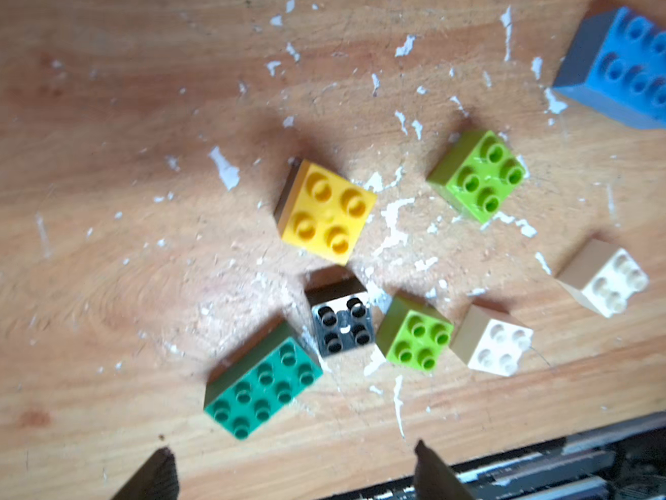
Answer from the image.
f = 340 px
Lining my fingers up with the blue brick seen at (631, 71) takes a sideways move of 16 centimetres right.
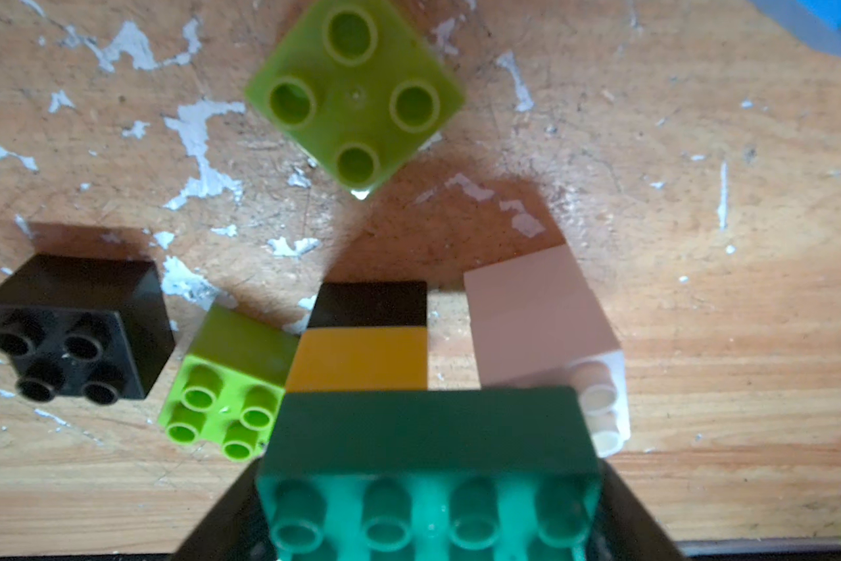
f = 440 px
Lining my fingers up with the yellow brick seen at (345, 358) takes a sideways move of 2 centimetres left.
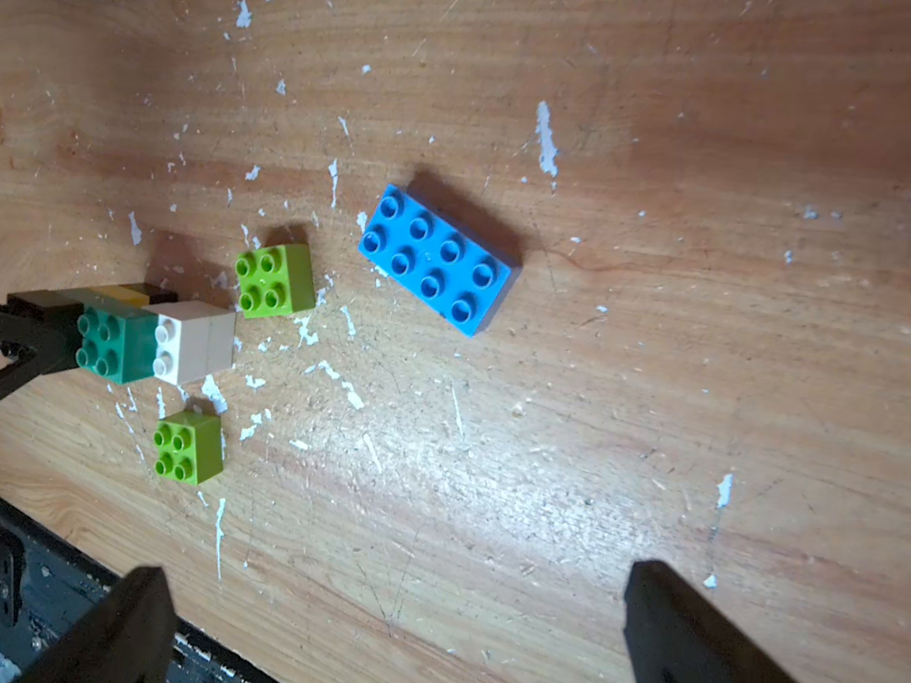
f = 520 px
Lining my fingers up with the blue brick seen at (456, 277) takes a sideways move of 2 centimetres right.
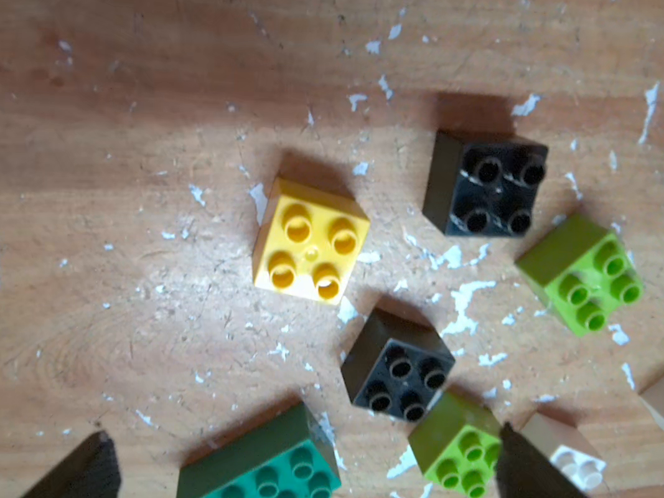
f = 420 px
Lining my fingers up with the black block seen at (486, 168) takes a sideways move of 6 centimetres right.
